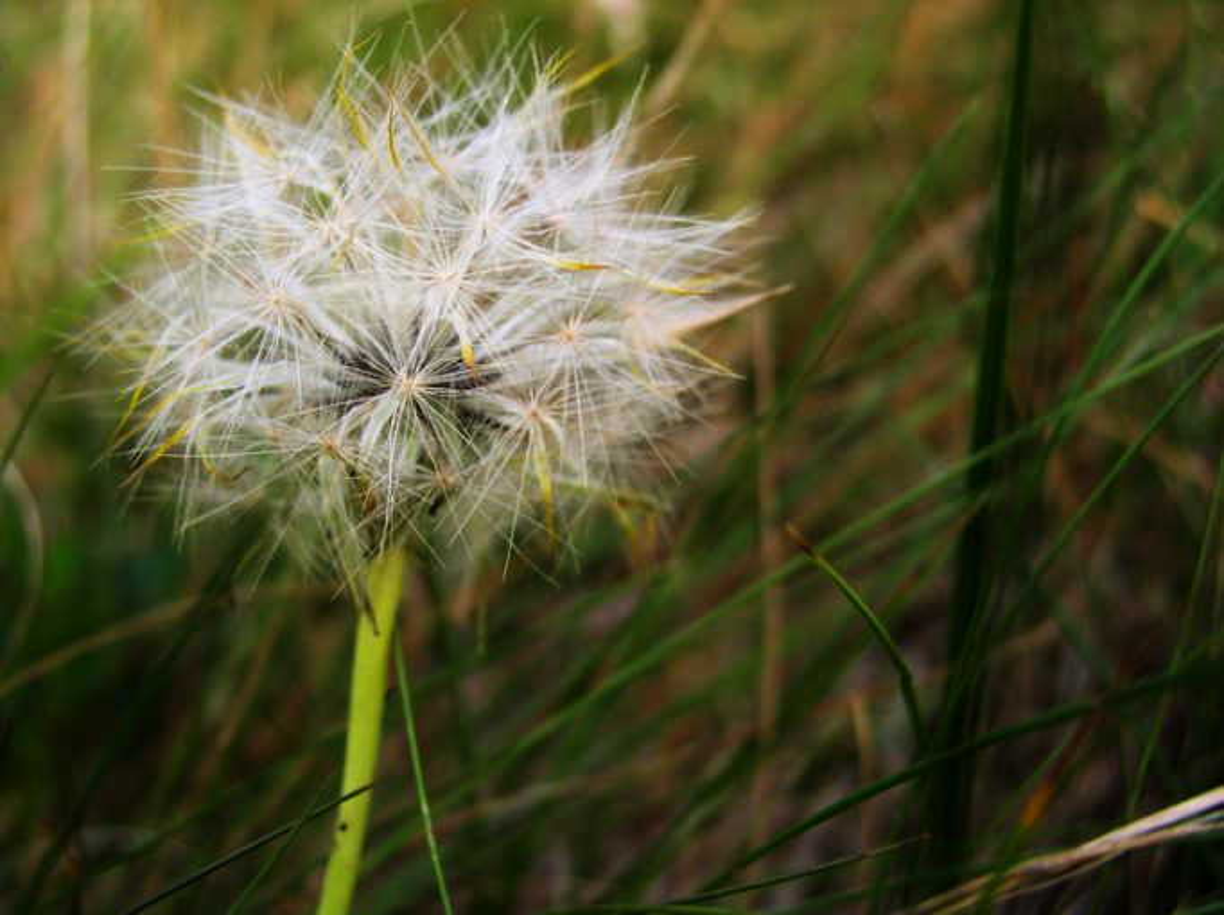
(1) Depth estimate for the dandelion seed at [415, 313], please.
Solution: 11.2 cm
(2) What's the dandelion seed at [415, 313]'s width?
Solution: 4.4 cm
